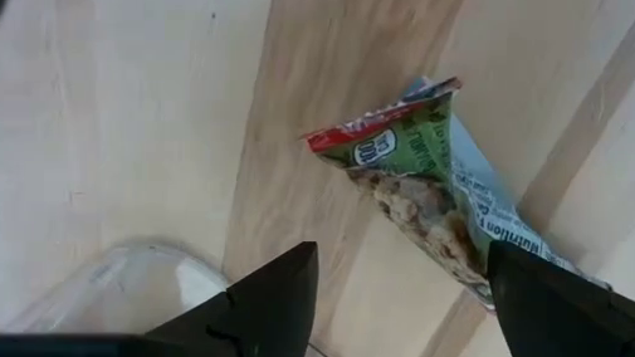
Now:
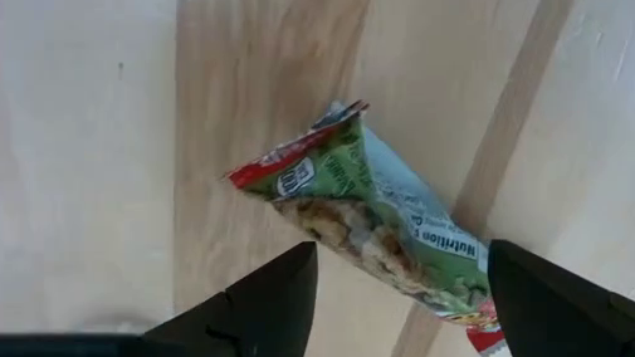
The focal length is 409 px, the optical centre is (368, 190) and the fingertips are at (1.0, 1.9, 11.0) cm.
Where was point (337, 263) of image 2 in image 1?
[402, 242]
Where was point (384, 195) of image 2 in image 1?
[457, 179]
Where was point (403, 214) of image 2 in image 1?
[471, 201]
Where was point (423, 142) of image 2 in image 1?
[501, 132]
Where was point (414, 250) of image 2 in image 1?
[479, 239]
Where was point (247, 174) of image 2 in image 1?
[325, 138]
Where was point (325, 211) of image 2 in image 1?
[398, 187]
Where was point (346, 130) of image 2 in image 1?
[434, 107]
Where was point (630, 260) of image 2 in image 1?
out of view
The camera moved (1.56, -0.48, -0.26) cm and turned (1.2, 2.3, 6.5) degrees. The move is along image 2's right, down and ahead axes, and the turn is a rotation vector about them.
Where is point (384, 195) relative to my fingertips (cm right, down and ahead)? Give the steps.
In image 1: (457, 179)
Lens distortion: small
With the camera's turn undone = (457, 179) rotated by (-1.2, -2.3, -6.5) degrees = (439, 179)
Parallax in x = 439 − 384 = 55 px
Pixels from centre = 439 − 368 = 71 px
Depth = (focal length × move right − pixels from centre × move ahead) / parallax = (409 × 1.56 − 71 × (-0.26)) / 55 = (638.04 − (-18.46)) / 55 = 656.5 / 55 = 11.9 cm
Right of the camera = (x − centre x) × depth / focal length = (384 − 368) × 11.9 / 409 = 0.5 cm
Down from the camera = (y − centre y) × depth / focal length = (195 − 190) × 11.9 / 409 = 0.1 cm
From the fingertips = (right, down, depth) − fingertips = (0.5, 0.1, 11.9) − (1.0, 1.9, 11.0) = (-0.5, -1.8, 0.9) cm
Between the fingers? maybe
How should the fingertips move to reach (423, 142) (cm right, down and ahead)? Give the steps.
In image 1: (501, 132)
Lens distortion: small
With the camera's turn undone = (501, 132) rotated by (-1.2, -2.3, -6.5) degrees = (476, 128)
Parallax in x = 476 − 423 = 53 px
Pixels from centre = 476 − 368 = 108 px
Depth = (focal length × move right − pixels from centre × move ahead) / parallax = (409 × 1.56 − 108 × (-0.26)) / 53 = (638.04 − (-28.08)) / 53 = 666.12 / 53 = 12.6 cm
Right of the camera = (x − centre x) × depth / focal length = (423 − 368) × 12.6 / 409 = 1.7 cm
Down from the camera = (y − centre y) × depth / focal length = (142 − 190) × 12.6 / 409 = -1.5 cm
From the fingertips = (right, down, depth) − fingertips = (1.7, -1.5, 12.6) − (1.0, 1.9, 11.0) = (0.7, -3.4, 1.6) cm
Between the fingers? no
